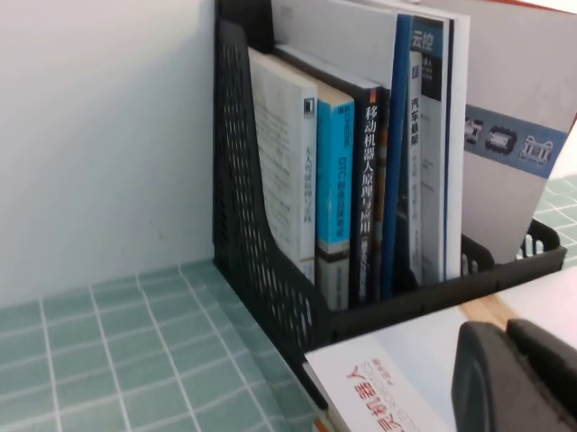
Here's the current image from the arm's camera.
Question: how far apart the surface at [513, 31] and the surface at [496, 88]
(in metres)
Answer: It comes to 0.054 m.

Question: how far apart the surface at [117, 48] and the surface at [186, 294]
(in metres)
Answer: It comes to 0.259 m.

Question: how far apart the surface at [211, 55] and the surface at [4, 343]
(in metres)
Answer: It comes to 0.343 m.

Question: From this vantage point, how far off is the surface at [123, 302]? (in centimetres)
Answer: 58.1 cm, roughly.

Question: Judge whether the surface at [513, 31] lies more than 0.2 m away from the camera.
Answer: yes

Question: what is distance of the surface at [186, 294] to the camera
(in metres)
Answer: Around 0.595 m.

